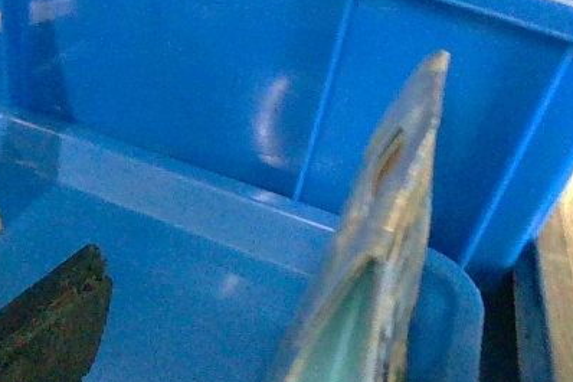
Must the jaws be moved left so they line up with the deep blue bin @ 300,52? (Y/N)
=> Y
